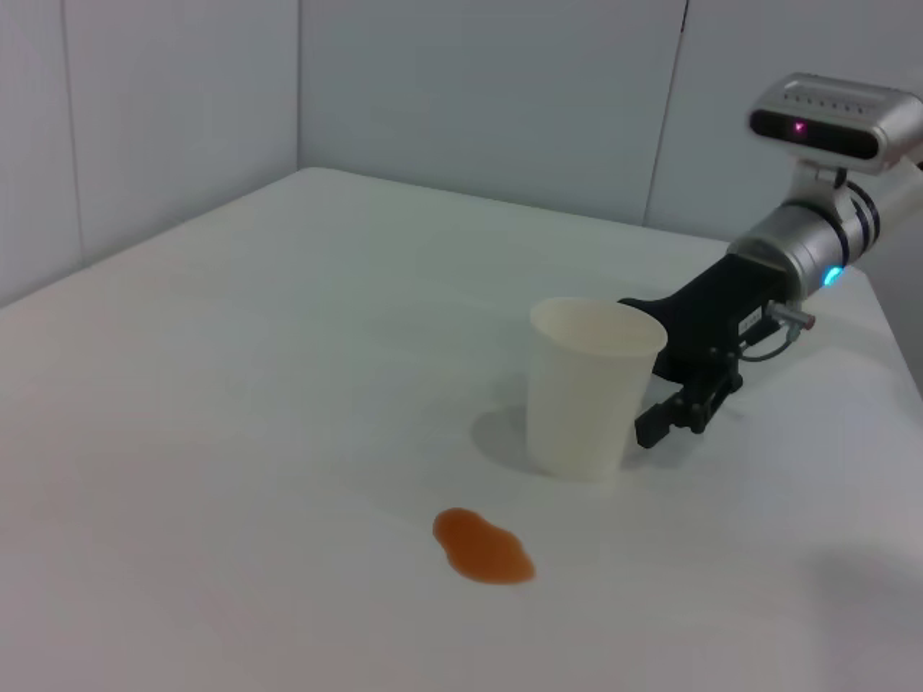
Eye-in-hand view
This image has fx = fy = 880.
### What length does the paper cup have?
9.5 centimetres

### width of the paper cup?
5.7 centimetres

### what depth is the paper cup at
45.0 centimetres

